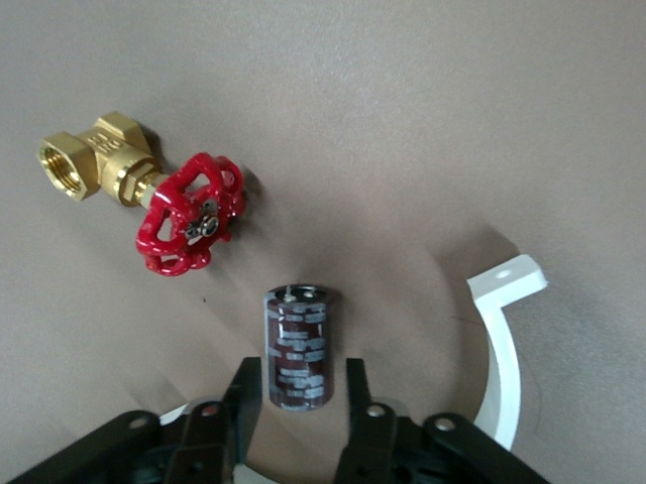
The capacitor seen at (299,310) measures 2.7 centimetres across.
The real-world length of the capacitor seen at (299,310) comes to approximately 5.2 centimetres.
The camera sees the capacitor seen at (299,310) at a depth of 15.4 centimetres.
